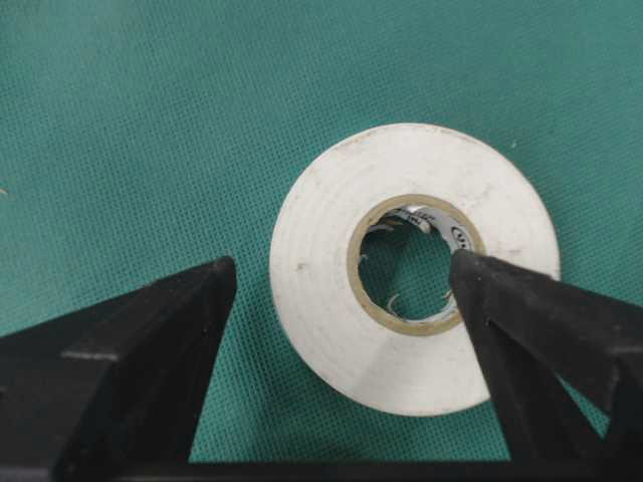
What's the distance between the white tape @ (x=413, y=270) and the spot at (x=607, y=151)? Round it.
0.07 metres

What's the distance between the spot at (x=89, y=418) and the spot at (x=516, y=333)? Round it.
0.07 metres

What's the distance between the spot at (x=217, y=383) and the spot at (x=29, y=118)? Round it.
0.09 metres

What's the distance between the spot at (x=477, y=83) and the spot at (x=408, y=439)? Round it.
0.10 metres

